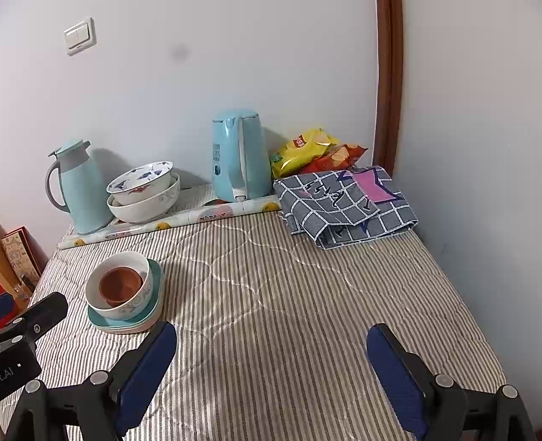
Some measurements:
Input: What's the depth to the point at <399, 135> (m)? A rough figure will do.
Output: Estimated at 0.68 metres.
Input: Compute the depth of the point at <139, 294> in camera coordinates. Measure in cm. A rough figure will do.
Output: It's about 33 centimetres away.
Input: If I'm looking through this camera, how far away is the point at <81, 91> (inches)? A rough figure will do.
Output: It's 20 inches away.
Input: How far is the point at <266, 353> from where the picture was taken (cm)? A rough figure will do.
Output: Around 32 centimetres.
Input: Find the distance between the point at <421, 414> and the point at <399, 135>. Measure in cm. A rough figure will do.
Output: approx 78 centimetres
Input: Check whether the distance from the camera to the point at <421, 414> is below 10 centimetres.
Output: Yes.
